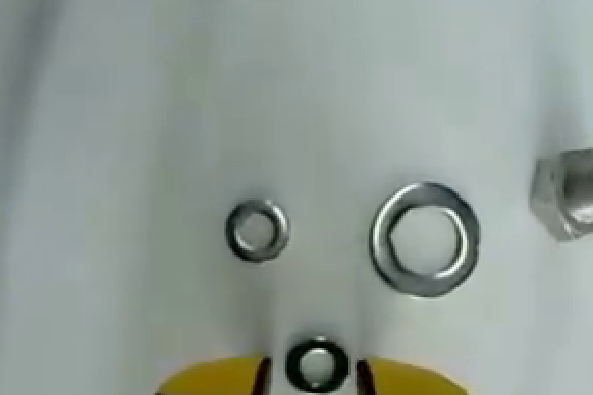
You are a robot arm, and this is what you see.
Going from the small silver washer at (257, 229) to the small dark washer at (320, 363), what are the camera-frame left/right, up/down and forward/back distances?
A) 0.7 inches right, 1.6 inches down, 0.3 inches back B) 0.7 inches right, 1.6 inches up, 0.3 inches back
A)
Is the small silver washer at (257, 229) narrow enough for the robot's fingers, which open to 1.6 inches?
A) Yes B) No
A)
